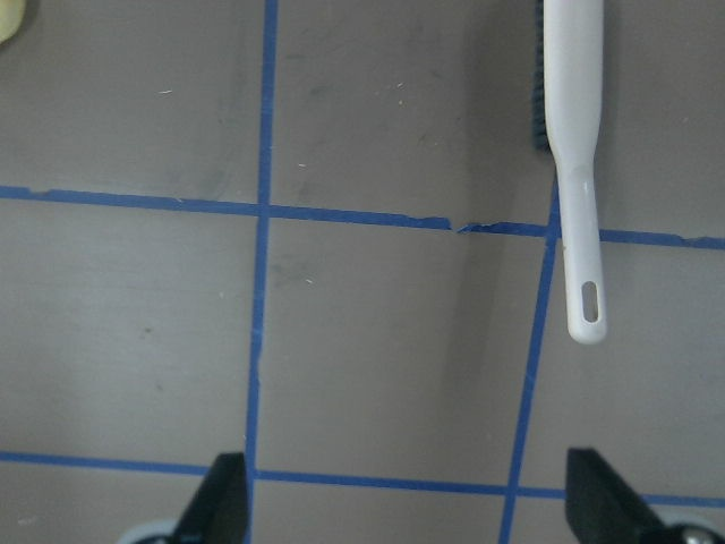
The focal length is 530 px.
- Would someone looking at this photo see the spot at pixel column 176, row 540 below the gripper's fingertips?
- yes
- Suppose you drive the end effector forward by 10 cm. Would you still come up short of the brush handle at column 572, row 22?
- yes
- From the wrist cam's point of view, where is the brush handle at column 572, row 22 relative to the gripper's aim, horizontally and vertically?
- right: 12.5 cm / up: 20.5 cm
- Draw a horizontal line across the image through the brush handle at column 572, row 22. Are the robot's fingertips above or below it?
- below
